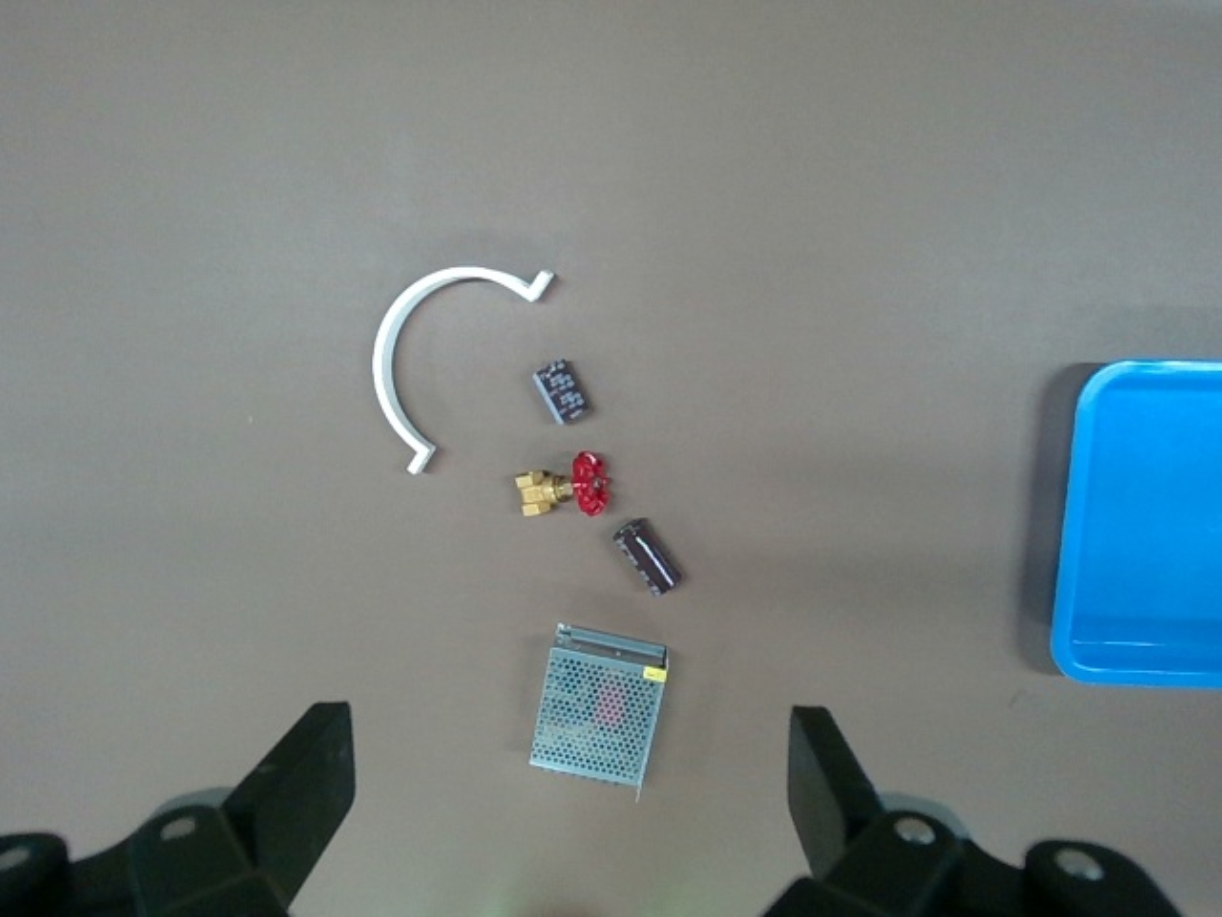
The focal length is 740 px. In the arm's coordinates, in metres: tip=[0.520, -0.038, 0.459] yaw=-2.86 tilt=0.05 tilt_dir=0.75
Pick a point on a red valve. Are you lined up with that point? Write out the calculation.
Red valve: pixel (592, 486)
Where the gripper would land: (631, 478)
Gap right in the picture ≈ -0.029 m
Gap up in the picture ≈ 0.000 m
Picture right, in the arm's axes = (cos(yaw), sin(yaw)) = (cos(-2.86), sin(-2.86)) = (-0.961, -0.278)
Picture up, in the arm's axes = (-sin(yaw), cos(yaw)) = (0.278, -0.961)
Move = gap right × picture right + gap up × picture up = -0.029 × (-0.961, -0.278) + 0.000 × (0.278, -0.961) = (0.028, 0.008) m
Goal = tip + move = (0.520, -0.038) + (0.028, 0.008) = (0.548, -0.030) m
Distance to move = √(0.028² + 0.008²) = 0.029 m
Lined up (within 0.02 m)? 0.029 ≥ 0.02, so no
